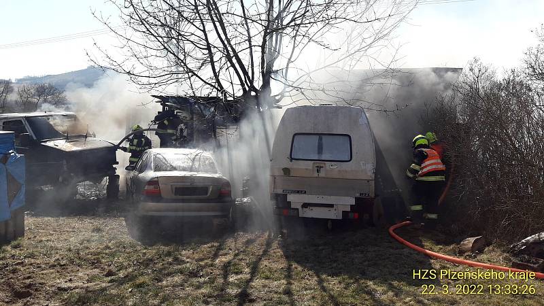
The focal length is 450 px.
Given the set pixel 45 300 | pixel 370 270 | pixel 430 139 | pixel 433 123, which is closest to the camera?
pixel 45 300

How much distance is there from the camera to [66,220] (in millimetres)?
8734

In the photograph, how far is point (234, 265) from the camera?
233 inches

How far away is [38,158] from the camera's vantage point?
33.7ft

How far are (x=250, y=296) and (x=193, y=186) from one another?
10.5 feet

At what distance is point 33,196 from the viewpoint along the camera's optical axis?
401 inches

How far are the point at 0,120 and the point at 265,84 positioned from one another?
6.68 metres

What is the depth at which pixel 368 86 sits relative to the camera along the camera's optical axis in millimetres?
11984

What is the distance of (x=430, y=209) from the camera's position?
26.8 feet

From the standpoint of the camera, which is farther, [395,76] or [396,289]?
[395,76]

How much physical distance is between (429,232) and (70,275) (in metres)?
5.74

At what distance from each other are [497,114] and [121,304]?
6.20 m

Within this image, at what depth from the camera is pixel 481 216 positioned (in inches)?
298

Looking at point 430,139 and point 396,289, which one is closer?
point 396,289

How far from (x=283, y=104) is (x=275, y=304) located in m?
9.42

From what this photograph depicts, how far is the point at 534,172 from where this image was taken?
6.78 m

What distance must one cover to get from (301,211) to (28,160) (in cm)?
655

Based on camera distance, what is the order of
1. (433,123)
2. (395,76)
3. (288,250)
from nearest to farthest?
(288,250)
(433,123)
(395,76)

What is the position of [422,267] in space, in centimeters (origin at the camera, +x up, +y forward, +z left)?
(-145, 571, -190)

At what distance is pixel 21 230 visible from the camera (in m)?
7.09

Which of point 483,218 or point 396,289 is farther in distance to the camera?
point 483,218

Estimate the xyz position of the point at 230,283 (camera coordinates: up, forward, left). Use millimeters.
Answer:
(-1496, 5199, 473)

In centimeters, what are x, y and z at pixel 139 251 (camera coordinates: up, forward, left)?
(-143, 652, 191)
